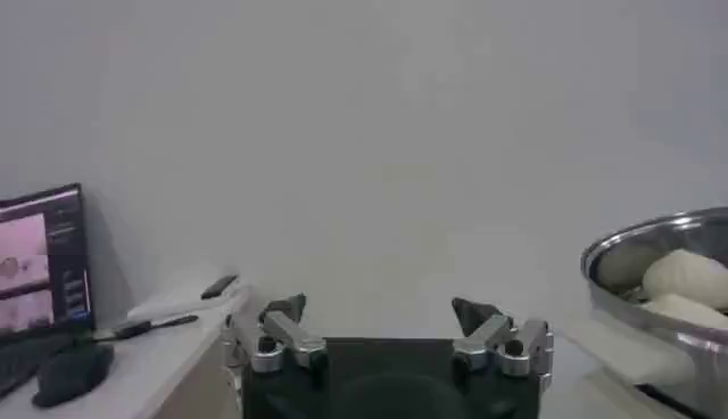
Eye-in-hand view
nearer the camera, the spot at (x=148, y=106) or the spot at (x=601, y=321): The spot at (x=601, y=321)
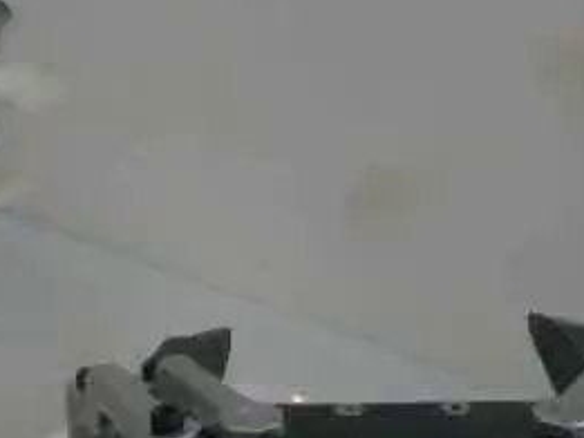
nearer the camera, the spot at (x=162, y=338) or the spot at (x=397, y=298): The spot at (x=162, y=338)
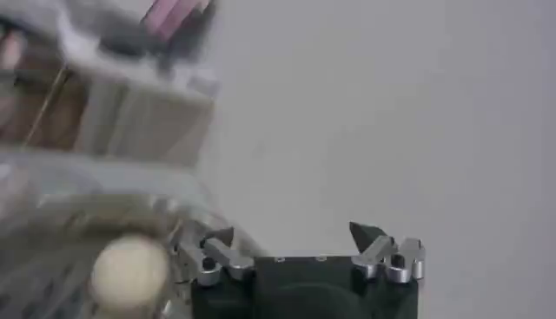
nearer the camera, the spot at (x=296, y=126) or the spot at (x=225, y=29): The spot at (x=296, y=126)
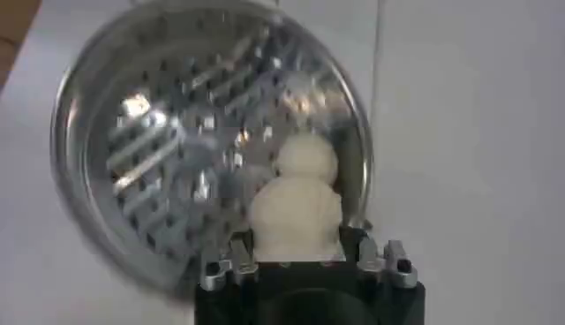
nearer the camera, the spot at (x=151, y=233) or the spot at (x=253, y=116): The spot at (x=151, y=233)
